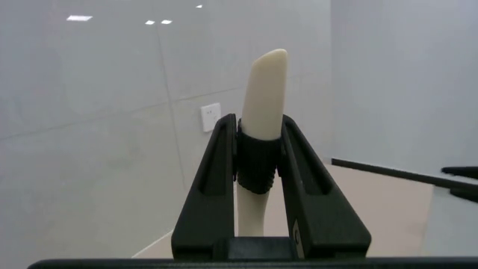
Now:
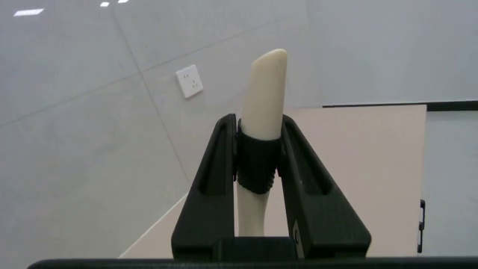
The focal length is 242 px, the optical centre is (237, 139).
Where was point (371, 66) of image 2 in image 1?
[384, 131]
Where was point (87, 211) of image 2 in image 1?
[91, 219]
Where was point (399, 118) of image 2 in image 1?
[401, 193]
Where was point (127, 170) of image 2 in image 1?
[135, 188]
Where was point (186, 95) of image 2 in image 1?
[205, 129]
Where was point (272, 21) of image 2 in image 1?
[298, 74]
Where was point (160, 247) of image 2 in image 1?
hidden
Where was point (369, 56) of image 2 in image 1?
[383, 122]
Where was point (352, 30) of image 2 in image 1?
[371, 94]
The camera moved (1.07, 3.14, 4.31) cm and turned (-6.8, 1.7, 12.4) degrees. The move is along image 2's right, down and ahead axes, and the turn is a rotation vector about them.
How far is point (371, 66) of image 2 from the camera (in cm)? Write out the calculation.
Match in image 1: (384, 131)
Lens distortion: small
With the camera's turn undone = (384, 131) rotated by (6.8, -1.7, -12.4) degrees = (369, 72)
Shift in y = 72 - 66 = 6 px, too small to triangulate
Depth ≈ 151.9 cm
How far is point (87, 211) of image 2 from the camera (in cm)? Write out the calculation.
Match in image 1: (91, 219)
Lens distortion: small
With the camera's turn undone = (91, 219) rotated by (6.8, -1.7, -12.4) degrees = (104, 219)
Shift in x = 104 - 87 = 17 px
Pixels from centre = 104 - 237 = -133 px
Depth = (focal length × move right - pixels from centre × move ahead) / shift = (242 × 1.07 - (-133) × 4.31) / 17 = (258.94 - (-573.23)) / 17 = 832.17 / 17 = 49.0 cm
